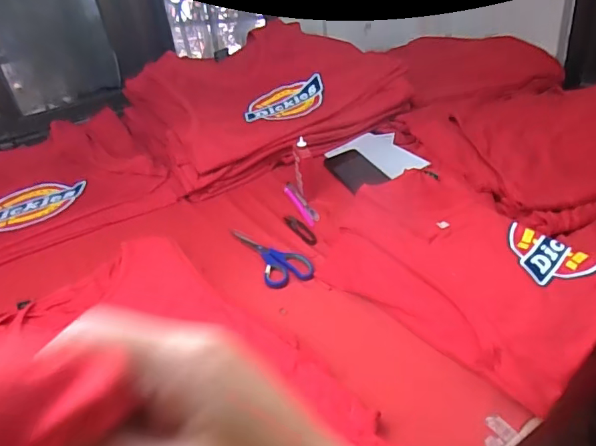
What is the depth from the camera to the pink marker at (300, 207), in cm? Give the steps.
Opposite edges: (286, 184), (315, 223)
Real size across the line of sight: about 9.1 cm
Size in pixels = sqrt((315 - 286)^2 + (223 - 184)^2) = 49 px
Focal length: about 490 px
Distance from the camera = focal length * real size / size in pixels = 490 * 9.1 / 49 = 91.0 cm
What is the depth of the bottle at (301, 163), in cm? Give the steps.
Opposite edges: (300, 136), (306, 199)
Real size across the line of sight: about 11.9 cm
Size in pixels = sqrt((306 - 300)^2 + (199 - 136)^2) = 63 px
Distance from the camera = focal length * real size / size in pixels = 490 * 11.9 / 63 = 92.6 cm
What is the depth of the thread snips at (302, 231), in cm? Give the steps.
Opposite edges: (286, 216), (316, 243)
Real size across the line of sight: about 7.3 cm
Size in pixels = sqrt((316 - 286)^2 + (243 - 216)^2) = 40 px
Distance from the camera = focal length * real size / size in pixels = 490 * 7.3 / 40 = 89.4 cm
